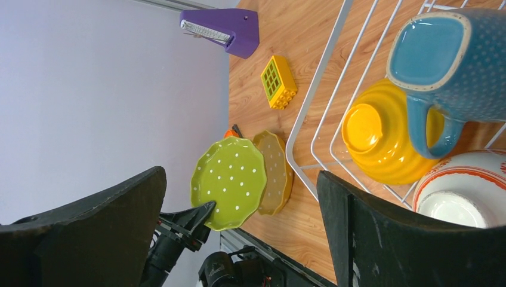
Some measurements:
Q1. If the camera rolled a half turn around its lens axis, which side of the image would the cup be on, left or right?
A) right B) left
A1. B) left

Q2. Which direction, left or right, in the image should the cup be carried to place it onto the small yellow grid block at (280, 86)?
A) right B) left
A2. B) left

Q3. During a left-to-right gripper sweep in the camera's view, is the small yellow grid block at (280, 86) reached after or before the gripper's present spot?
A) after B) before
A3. A) after

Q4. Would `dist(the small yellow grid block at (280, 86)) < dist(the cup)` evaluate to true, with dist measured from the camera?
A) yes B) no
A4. B) no

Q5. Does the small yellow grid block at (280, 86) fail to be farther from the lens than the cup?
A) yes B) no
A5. B) no

